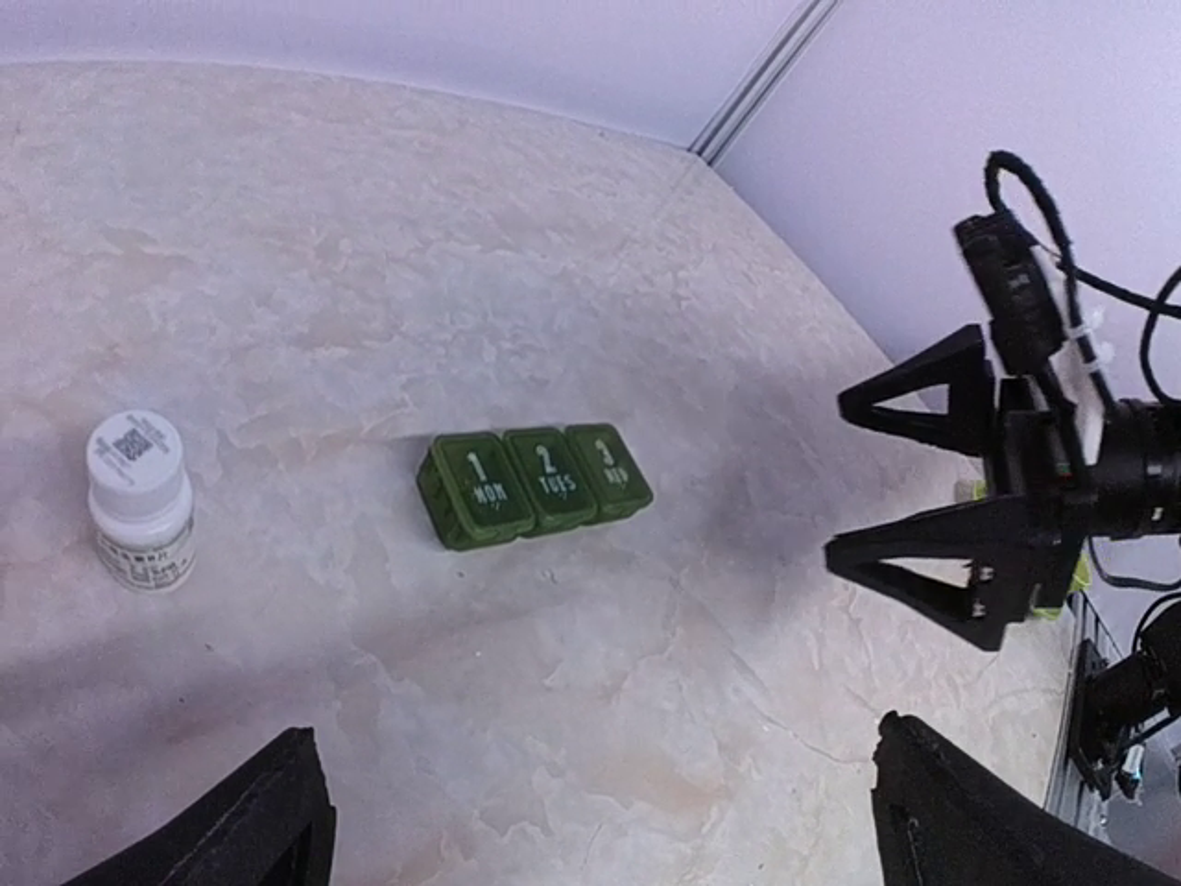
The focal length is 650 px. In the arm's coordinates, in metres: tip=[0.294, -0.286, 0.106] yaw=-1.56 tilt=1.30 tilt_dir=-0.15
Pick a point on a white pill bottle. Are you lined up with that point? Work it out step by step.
White pill bottle: pixel (141, 490)
Where the gripper would land if lowered straight down: (422, 846)
Error right in the picture ≈ -0.095 m
Error up in the picture ≈ 0.051 m
Picture right, in the arm's axes = (cos(yaw), sin(yaw)) = (cos(-1.56), sin(-1.56)) = (0.011, -1.000)
Picture up, in the arm's axes = (-sin(yaw), cos(yaw)) = (1.000, 0.011)
Move = error right × picture right + error up × picture up = -0.095 × (0.011, -1.000) + 0.051 × (1.000, 0.011) = (0.050, 0.096) m
Target = tip + move = (0.294, -0.286) + (0.050, 0.096) = (0.344, -0.190) m
Distance to move = √(0.050² + 0.096²) = 0.108 m
Lined up (within 0.02 m)? 0.108 ≥ 0.02, so no
